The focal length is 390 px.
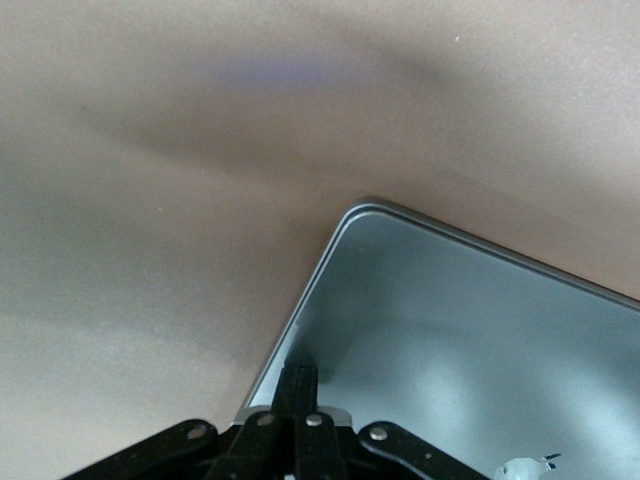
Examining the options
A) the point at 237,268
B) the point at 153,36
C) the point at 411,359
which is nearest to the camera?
the point at 153,36

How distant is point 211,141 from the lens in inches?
4.57

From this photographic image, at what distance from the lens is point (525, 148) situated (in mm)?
119

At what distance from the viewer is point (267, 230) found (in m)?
0.133

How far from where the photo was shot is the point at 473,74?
0.107m

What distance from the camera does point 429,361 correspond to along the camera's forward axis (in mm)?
165

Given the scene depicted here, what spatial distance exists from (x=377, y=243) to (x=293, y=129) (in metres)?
0.047

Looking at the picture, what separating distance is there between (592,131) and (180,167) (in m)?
0.127

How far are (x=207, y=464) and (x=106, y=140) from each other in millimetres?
98

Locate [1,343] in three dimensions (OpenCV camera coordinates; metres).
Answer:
(-0.135, 0.041, 0.161)

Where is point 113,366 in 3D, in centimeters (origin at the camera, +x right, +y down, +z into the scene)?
(-9.3, 5.4, 17.0)

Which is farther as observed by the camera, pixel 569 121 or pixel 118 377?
pixel 118 377

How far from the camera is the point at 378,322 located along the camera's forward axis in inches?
6.00

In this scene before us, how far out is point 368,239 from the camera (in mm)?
132

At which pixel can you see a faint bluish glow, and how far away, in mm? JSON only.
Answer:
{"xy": [271, 71], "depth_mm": 106}

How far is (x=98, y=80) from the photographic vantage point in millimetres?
106

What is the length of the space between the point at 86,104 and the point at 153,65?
24mm

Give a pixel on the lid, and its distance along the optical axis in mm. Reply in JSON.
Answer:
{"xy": [451, 330], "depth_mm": 155}

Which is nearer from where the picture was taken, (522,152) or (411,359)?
(522,152)
